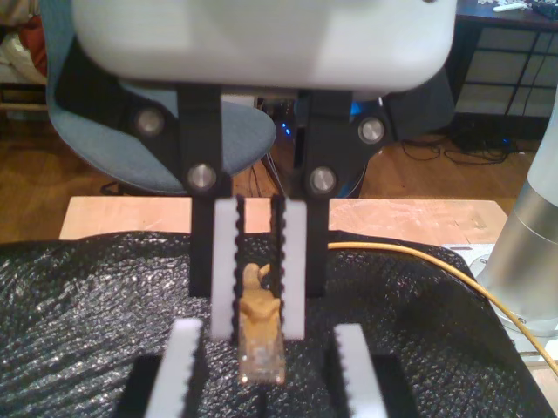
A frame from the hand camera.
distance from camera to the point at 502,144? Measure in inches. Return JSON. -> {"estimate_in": 111.4}
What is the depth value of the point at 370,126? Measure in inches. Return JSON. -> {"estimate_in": 6.1}
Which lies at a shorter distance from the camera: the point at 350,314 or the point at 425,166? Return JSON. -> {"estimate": "point at 350,314"}
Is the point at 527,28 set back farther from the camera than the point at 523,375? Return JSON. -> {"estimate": true}
